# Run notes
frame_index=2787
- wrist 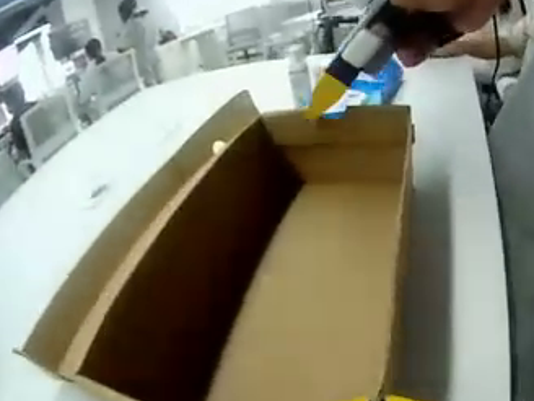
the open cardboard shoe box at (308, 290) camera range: 25 centimeters
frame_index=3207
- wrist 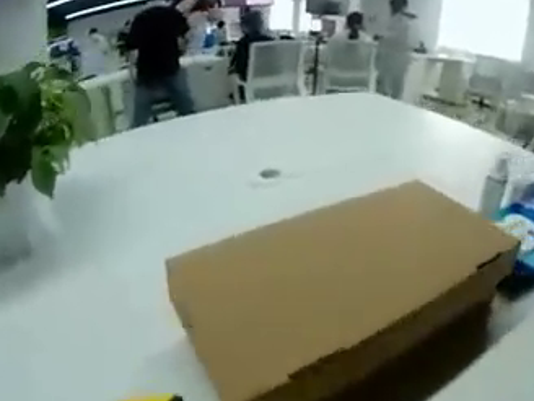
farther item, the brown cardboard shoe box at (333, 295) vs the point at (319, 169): The point at (319, 169)
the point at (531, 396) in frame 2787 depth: 13 centimeters
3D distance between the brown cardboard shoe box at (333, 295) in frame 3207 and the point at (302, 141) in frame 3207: 60 centimeters
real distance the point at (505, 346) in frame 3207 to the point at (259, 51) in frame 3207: 261 centimeters
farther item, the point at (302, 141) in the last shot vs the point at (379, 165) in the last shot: The point at (302, 141) in the last shot
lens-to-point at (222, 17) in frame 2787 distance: 451 centimeters
